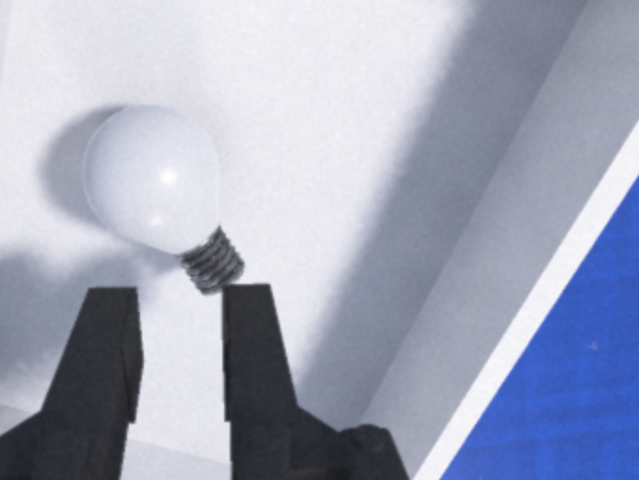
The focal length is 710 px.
How much distance separates the camera from the point at column 482, row 105? Answer in m. Number only. 0.177
Tell me if the tray at column 335, row 99 is farther away than the point at column 357, row 387. Write 1 for yes and 0 for no. 0
what is distance of the bulb at column 163, row 189 to the camera
Answer in m. Number only. 0.148
closer to camera: the point at column 124, row 58 or the point at column 453, row 266? point at column 124, row 58
Report the depth difference of the point at column 193, row 406 with respect to the point at column 499, row 307. Answer in m. Number only. 0.053
Depth estimate for the point at column 382, row 389, please. Answer in m. Number only. 0.212
